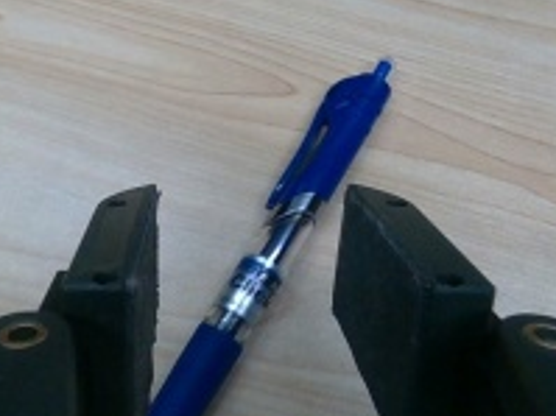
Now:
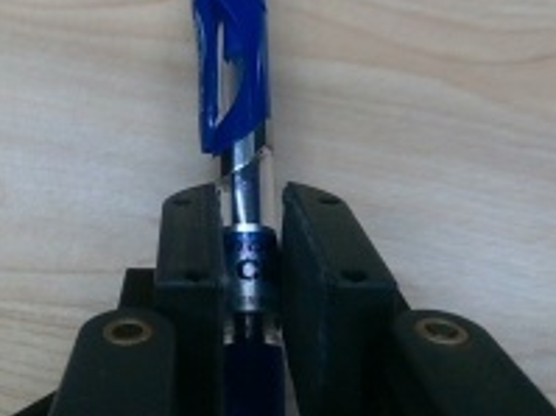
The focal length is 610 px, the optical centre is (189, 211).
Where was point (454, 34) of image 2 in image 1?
[532, 149]
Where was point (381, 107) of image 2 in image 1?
[471, 205]
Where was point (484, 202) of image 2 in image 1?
out of view
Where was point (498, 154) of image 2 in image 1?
out of view
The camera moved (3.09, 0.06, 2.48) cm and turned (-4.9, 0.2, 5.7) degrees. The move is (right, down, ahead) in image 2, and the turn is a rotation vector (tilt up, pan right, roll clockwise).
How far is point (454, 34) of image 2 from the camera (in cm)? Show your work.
Match in image 1: (532, 149)
Lens distortion: small
With the camera's turn undone = (532, 149) rotated by (4.9, -0.2, -5.7) degrees = (524, 62)
Disparity in x = 524 - 454 = 70 px
Pixels from centre = 524 - 189 = 335 px
Depth = (focal length * move right - pixels from centre * move ahead) / disparity = (610 * 3.09 - 335 * 2.48) / 70 = (1884.9 - 830.8) / 70 = 1054.1 / 70 = 15.1 cm
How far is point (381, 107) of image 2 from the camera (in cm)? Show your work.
Match in image 1: (471, 205)
Lens distortion: small
With the camera's turn undone = (471, 205) rotated by (4.9, -0.2, -5.7) degrees = (466, 125)
Disparity in x = 466 - 381 = 85 px
Pixels from centre = 466 - 189 = 277 px
Depth = (focal length * move right - pixels from centre * move ahead) / disparity = (610 * 3.09 - 277 * 2.48) / 85 = (1884.9 - 686.96) / 85 = 1197.94 / 85 = 14.1 cm
